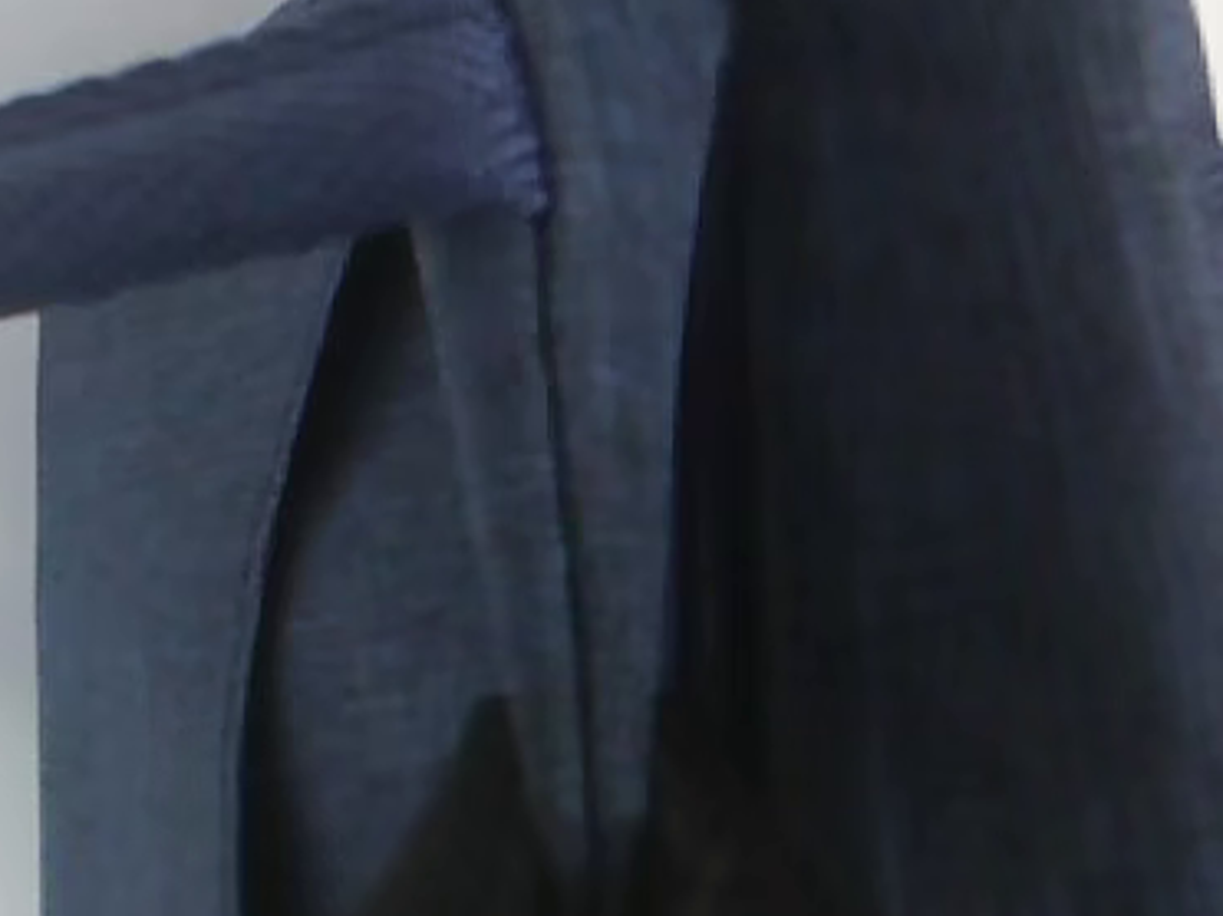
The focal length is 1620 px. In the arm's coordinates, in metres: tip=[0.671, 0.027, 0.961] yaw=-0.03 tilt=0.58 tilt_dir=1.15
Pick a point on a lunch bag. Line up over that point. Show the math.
Lunch bag: pixel (819, 469)
Going straight down, the gripper lands at: (331, 720)
Offset right in the picture: about 0.013 m
Offset up in the picture: about 0.025 m
Picture right, in the arm's axes = (cos(yaw), sin(yaw)) = (cos(-0.03), sin(-0.03)) = (1.000, -0.030)
Picture up, in the arm's axes = (-sin(yaw), cos(yaw)) = (0.030, 1.000)
Move = offset right * picture right + offset up * picture up = 0.013 * (1.000, -0.030) + 0.025 * (0.030, 1.000) = (0.014, 0.025) m
Target = tip + move = (0.671, 0.027) + (0.014, 0.025) = (0.685, 0.052) m
Distance to move = sqrt(0.014^2 + 0.025^2) = 0.029 m
Lined up to begin with (within 0.02 m)? 0.029 >= 0.02, so no
